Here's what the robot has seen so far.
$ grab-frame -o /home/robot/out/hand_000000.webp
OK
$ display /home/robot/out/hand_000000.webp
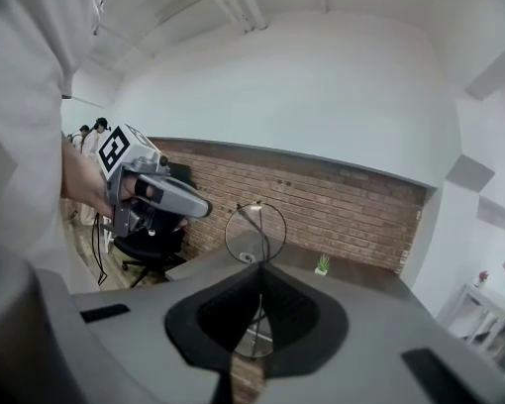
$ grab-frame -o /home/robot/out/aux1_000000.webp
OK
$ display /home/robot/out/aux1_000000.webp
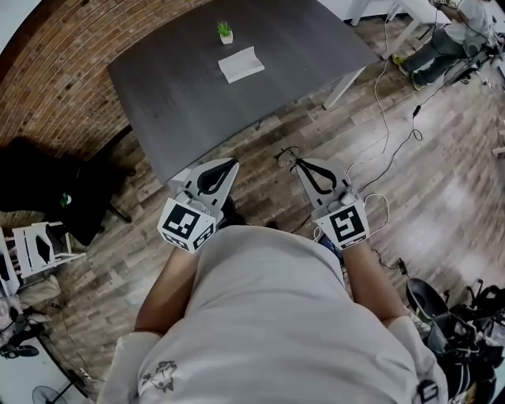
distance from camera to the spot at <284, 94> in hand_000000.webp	0.9 m
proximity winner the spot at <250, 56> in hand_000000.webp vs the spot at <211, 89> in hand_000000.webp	the spot at <250, 56> in hand_000000.webp
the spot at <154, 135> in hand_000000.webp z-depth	1.6 m
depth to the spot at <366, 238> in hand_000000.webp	0.9 m
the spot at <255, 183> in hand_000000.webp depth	1.2 m
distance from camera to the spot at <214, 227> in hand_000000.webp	1.4 m
